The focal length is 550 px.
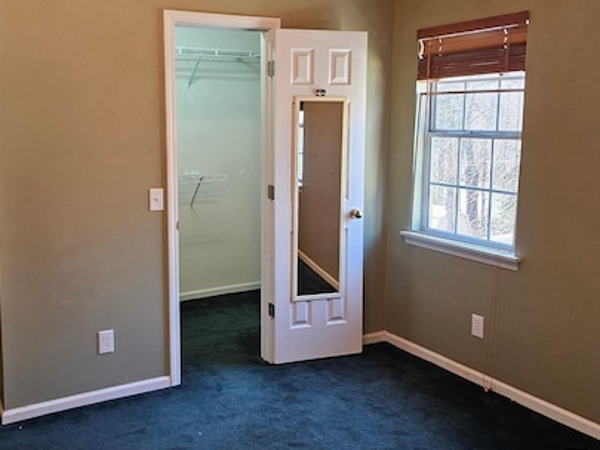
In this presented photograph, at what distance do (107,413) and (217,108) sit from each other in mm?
2551

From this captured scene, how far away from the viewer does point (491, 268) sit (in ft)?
10.5

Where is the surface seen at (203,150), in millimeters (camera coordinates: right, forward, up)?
(-802, 4505, 622)

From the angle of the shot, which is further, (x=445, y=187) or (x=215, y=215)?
(x=215, y=215)

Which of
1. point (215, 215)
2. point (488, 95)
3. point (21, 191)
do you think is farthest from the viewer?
point (215, 215)

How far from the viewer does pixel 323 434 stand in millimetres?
2778

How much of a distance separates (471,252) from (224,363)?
5.31 ft

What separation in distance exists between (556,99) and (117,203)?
2.26 meters

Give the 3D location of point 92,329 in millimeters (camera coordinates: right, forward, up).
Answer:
(-1097, 2877, -550)

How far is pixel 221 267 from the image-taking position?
4787 mm

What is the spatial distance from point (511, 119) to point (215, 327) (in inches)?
94.6

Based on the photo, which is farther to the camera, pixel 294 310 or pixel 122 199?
pixel 294 310

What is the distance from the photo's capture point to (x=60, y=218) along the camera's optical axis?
2679 mm

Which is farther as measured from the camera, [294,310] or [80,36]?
[294,310]

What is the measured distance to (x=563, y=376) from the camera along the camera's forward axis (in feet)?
9.68

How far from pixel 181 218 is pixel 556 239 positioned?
109 inches

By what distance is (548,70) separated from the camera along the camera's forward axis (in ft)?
9.26

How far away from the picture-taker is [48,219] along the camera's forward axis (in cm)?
265

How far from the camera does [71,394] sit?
287cm

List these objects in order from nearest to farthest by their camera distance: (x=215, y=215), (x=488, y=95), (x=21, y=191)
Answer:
(x=21, y=191), (x=488, y=95), (x=215, y=215)

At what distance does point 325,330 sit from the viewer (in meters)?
3.57

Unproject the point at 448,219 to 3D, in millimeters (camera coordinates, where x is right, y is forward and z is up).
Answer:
(902, 3530, 40)

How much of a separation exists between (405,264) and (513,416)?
1080 mm
